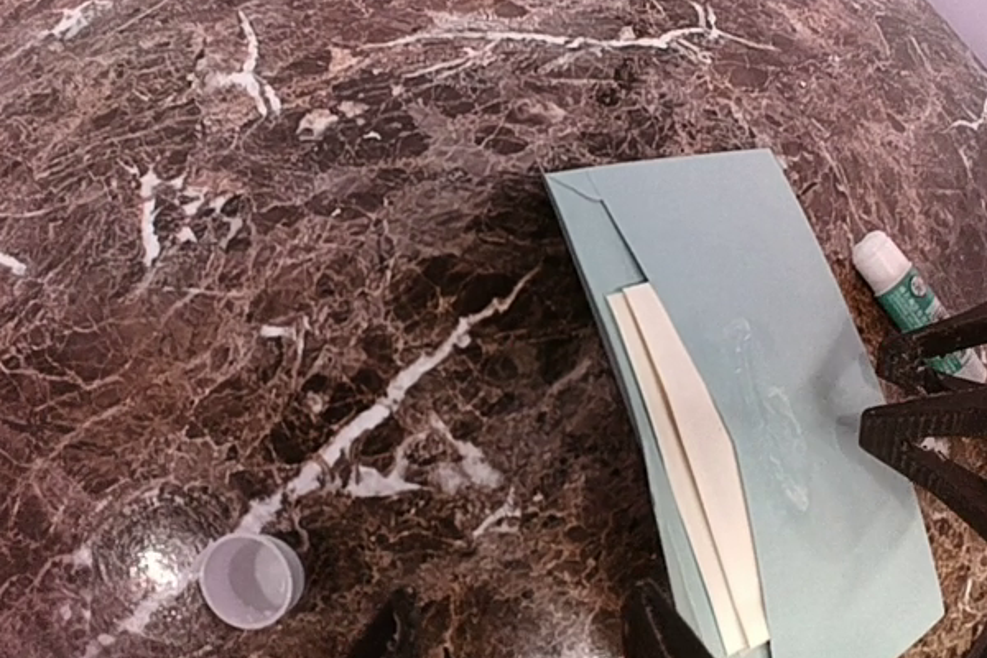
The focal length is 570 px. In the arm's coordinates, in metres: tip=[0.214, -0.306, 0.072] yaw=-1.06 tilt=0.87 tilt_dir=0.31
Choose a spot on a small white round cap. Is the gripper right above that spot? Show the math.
Small white round cap: pixel (252, 579)
Spot straight below the gripper: (475, 589)
Offset right in the image ≈ -0.058 m
Offset up in the image ≈ 0.001 m
Image right, in the arm's axes = (cos(yaw), sin(yaw)) = (cos(-1.06), sin(-1.06)) = (0.489, -0.872)
Image up, in the arm's axes = (-sin(yaw), cos(yaw)) = (0.872, 0.489)
Move = offset right × image right + offset up × image up = -0.058 × (0.489, -0.872) + 0.001 × (0.872, 0.489) = (-0.027, 0.051) m
Target = tip + move = (0.214, -0.306) + (-0.027, 0.051) = (0.187, -0.255) m
Distance to move = √((-0.027)² + 0.051²) = 0.058 m
Lined up (within 0.02 m)? 0.058 ≥ 0.02, so no
